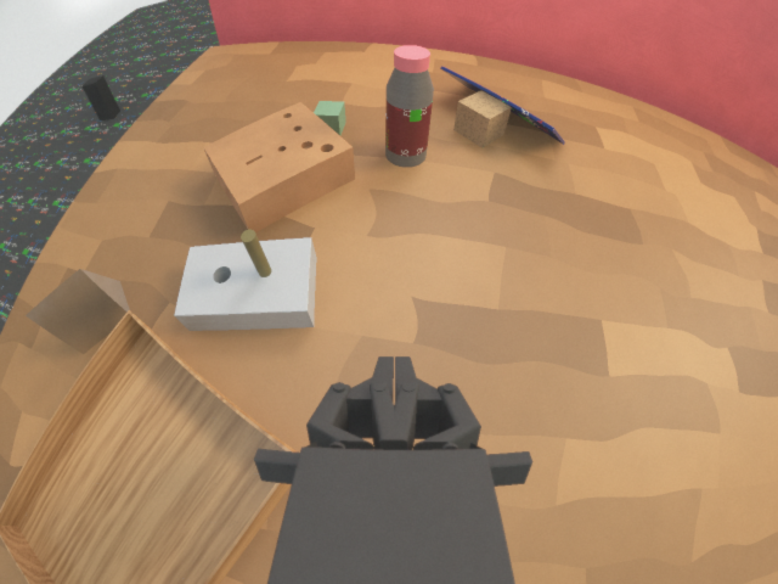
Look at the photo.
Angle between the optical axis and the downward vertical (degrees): 29
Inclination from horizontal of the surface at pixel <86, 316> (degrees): 90
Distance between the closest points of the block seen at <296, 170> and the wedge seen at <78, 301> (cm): 13.1
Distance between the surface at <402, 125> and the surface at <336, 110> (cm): 9.4
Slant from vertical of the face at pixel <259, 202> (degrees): 0
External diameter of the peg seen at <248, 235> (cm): 1.0
